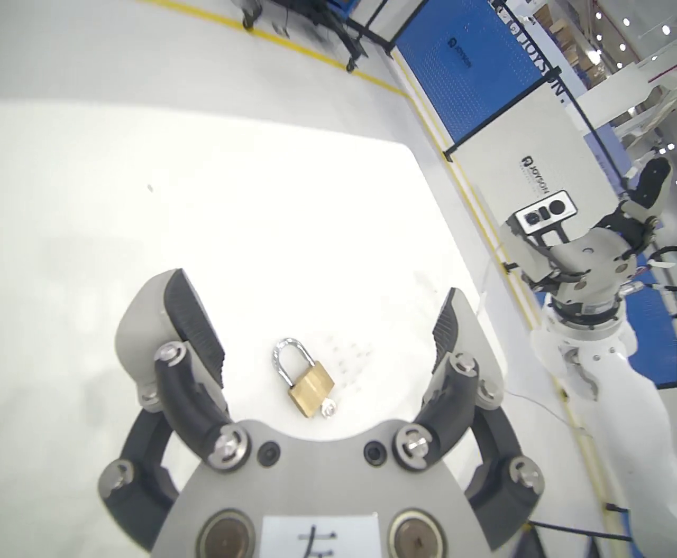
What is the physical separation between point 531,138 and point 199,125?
3.056 meters

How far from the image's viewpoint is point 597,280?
221 mm

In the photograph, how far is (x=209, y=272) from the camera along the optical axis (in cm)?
23.9

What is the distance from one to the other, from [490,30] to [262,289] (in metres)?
3.467

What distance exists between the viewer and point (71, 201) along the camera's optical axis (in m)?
0.190

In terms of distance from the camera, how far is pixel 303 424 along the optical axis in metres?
0.246

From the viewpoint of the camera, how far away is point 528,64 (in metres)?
2.098

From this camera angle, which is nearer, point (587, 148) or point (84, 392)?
point (84, 392)

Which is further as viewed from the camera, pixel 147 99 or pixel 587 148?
pixel 587 148

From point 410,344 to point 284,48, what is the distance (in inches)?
84.66

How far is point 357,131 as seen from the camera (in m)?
1.845

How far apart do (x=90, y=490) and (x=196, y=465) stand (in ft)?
0.222

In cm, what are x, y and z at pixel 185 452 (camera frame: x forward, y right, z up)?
(18.7, -11.0, -13.3)

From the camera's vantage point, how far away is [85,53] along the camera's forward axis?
2.847 feet

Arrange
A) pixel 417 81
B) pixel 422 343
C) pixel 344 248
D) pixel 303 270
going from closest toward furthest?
pixel 303 270
pixel 344 248
pixel 422 343
pixel 417 81

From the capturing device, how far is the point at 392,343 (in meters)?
0.356

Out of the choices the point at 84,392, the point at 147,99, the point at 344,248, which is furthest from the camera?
the point at 147,99

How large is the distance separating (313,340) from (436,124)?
3384mm

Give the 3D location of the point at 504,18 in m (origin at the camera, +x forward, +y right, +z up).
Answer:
(2.080, 1.636, 2.428)

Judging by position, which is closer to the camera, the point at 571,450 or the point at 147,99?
the point at 147,99

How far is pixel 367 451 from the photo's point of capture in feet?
0.202

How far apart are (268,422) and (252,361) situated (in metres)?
0.058

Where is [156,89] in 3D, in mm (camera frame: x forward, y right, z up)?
(1009, -732, 808)
